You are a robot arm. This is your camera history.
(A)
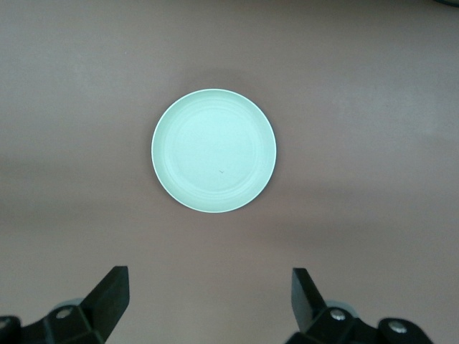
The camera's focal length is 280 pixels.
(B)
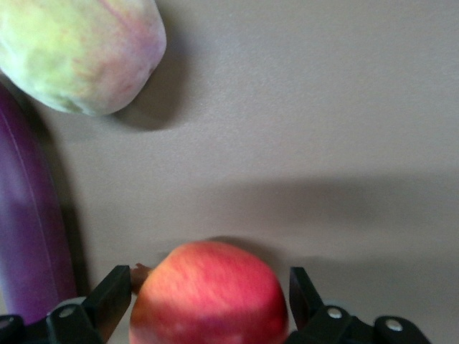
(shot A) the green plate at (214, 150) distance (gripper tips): 0.363 m.
